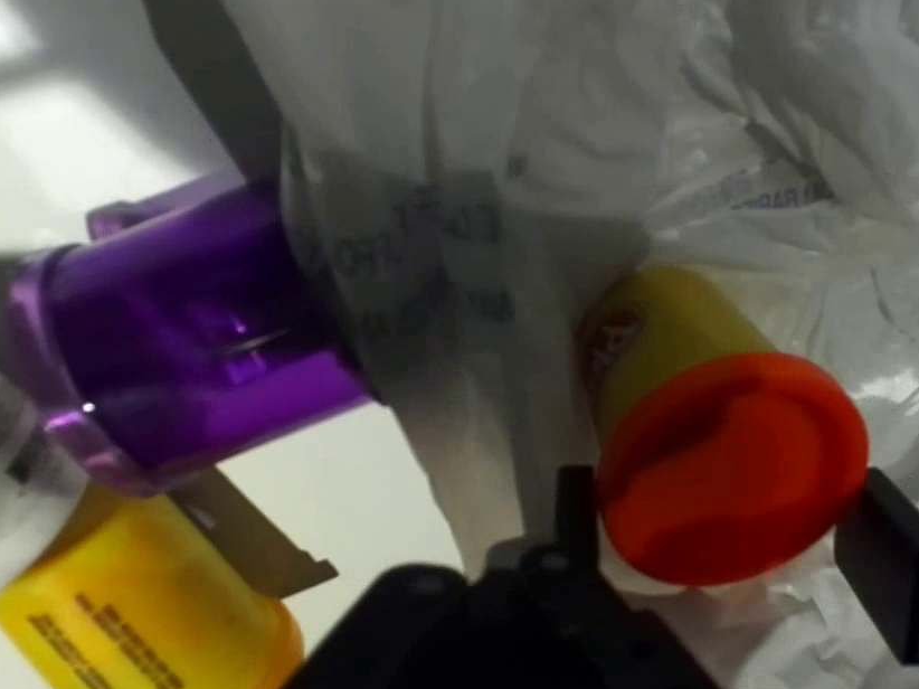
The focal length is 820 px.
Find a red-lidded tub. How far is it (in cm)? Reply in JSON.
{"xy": [710, 433], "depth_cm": 14.3}
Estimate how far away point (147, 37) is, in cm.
14.0
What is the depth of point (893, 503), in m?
0.14
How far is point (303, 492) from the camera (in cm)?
20.5
